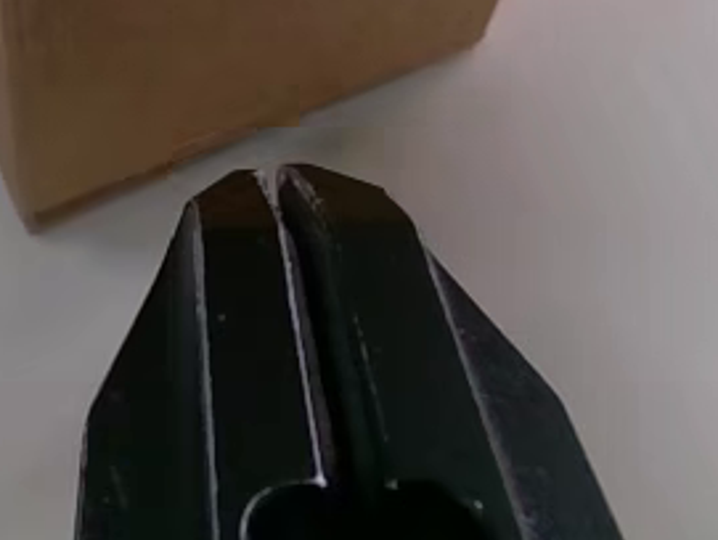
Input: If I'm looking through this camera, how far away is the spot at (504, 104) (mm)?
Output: That's 138 mm.
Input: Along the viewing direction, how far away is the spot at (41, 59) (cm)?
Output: Approximately 9.4 cm.
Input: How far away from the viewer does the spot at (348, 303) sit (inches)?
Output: Roughly 2.9 in.
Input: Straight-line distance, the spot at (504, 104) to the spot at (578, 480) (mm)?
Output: Straight line: 79 mm.
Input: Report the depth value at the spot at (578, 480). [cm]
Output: 6.7 cm.
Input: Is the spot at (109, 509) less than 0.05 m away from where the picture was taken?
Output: no
